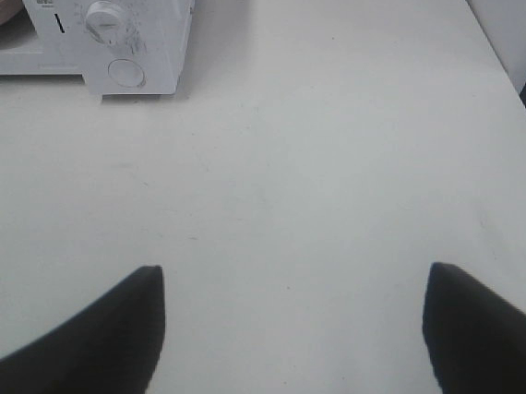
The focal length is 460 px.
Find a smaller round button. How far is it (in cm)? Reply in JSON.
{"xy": [125, 71], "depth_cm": 48.1}
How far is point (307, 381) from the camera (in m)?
0.334
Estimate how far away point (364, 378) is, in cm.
33.6
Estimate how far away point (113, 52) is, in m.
0.462
